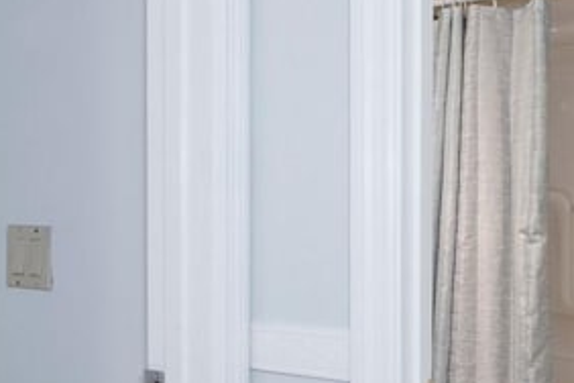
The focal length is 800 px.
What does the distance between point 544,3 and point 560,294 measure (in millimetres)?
1268

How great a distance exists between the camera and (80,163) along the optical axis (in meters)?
1.25

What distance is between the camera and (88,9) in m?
1.25

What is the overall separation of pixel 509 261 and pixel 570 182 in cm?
91

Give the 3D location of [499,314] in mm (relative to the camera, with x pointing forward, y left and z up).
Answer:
(2655, -680, -400)

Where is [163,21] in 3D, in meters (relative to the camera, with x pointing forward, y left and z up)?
(1.16, 0.18, 0.25)

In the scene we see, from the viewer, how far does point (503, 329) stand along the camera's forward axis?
2663 millimetres

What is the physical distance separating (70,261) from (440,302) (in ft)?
5.67

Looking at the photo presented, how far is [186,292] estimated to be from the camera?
1.14 metres

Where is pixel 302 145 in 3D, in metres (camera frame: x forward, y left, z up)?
(1.12, -0.02, 0.06)

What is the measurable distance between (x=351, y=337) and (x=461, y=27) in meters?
1.90

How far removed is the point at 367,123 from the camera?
41.8 inches

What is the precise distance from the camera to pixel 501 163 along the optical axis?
2681mm

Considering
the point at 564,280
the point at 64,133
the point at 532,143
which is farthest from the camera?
the point at 564,280

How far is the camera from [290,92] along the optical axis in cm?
113

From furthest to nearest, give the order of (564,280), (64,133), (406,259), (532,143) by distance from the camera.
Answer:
1. (564,280)
2. (532,143)
3. (64,133)
4. (406,259)

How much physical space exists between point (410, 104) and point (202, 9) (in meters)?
0.32

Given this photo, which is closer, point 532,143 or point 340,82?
point 340,82

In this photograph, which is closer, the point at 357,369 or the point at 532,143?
the point at 357,369

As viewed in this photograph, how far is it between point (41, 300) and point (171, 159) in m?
0.35

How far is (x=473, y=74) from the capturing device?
8.95 ft

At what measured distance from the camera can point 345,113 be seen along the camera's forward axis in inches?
43.0

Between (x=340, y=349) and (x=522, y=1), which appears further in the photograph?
(x=522, y=1)
